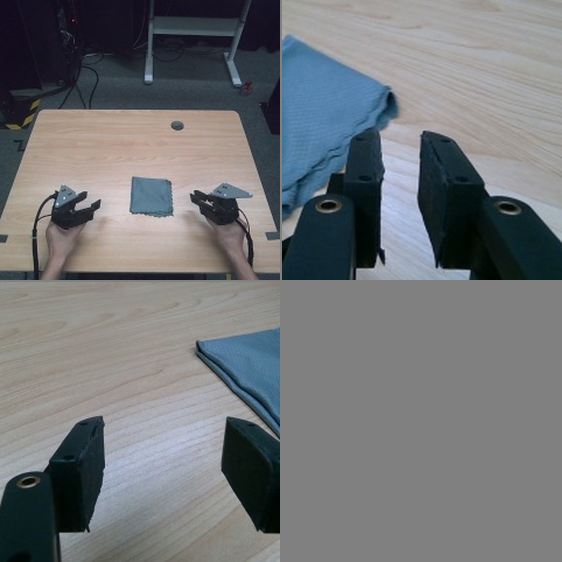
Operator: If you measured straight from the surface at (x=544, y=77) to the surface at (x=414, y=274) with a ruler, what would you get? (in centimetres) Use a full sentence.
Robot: The distance of the surface at (x=544, y=77) from the surface at (x=414, y=274) is about 16.8 centimeters.
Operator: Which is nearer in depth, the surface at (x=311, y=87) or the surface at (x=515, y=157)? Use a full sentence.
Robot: When the surface at (x=311, y=87) and the surface at (x=515, y=157) are compared by distance to the camera, the closer is the surface at (x=515, y=157).
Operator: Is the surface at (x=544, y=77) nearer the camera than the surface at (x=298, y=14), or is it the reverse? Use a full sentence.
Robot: Of the surface at (x=544, y=77) and the surface at (x=298, y=14), nearest the camera position is the surface at (x=544, y=77).
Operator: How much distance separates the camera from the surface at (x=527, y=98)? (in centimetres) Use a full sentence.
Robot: The z-distance from the camera to the surface at (x=527, y=98) is 22.3 centimeters.
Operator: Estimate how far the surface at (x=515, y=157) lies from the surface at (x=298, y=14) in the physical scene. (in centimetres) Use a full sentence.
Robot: The surface at (x=515, y=157) lies at a distance from the surface at (x=298, y=14) of about 24.6 centimeters.
